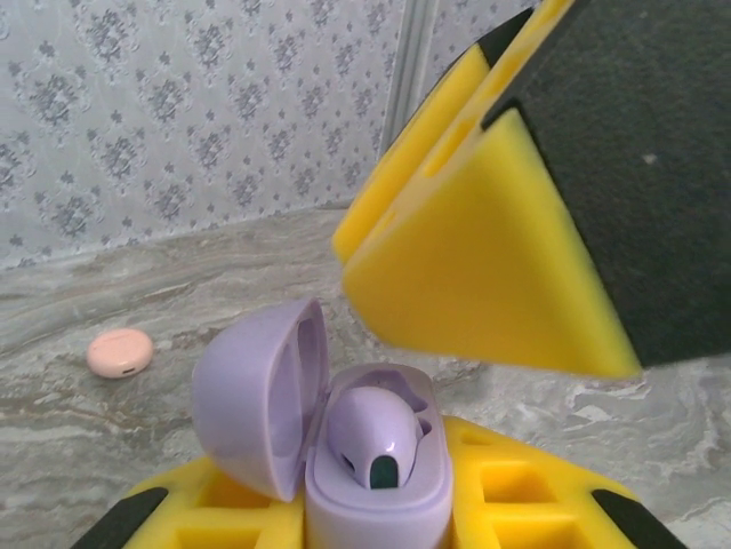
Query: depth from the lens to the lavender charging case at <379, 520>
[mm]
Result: Close to 51 mm.
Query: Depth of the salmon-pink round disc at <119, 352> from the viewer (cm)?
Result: I'd say 36 cm.
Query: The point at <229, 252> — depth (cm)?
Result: About 57 cm from the camera.
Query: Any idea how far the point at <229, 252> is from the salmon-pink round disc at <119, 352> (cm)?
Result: That's roughly 23 cm.
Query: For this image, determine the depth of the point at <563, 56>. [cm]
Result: The camera is 5 cm from the point at <563, 56>.
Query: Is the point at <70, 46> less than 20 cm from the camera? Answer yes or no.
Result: no
